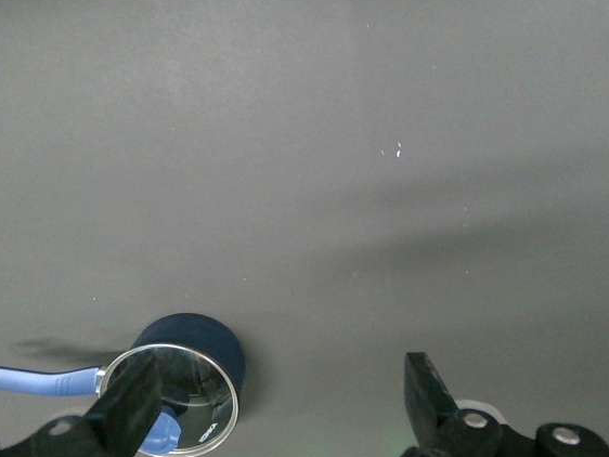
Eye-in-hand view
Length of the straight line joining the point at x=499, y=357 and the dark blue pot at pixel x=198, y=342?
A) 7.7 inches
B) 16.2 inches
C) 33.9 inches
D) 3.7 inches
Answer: B
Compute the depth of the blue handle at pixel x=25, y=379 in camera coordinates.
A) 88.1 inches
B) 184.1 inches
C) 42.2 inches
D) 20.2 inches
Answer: D
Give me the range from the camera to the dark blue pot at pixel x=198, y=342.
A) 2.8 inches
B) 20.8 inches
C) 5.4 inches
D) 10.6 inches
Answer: B
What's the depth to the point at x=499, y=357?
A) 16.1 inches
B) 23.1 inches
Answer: B
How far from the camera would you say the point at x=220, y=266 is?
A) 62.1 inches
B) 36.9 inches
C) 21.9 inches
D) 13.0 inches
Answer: C
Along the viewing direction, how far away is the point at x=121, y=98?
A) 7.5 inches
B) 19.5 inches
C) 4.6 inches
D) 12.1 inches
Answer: B
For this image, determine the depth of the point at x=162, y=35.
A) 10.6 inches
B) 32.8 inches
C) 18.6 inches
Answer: C
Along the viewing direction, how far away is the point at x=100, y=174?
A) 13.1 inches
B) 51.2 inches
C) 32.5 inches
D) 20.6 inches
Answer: D
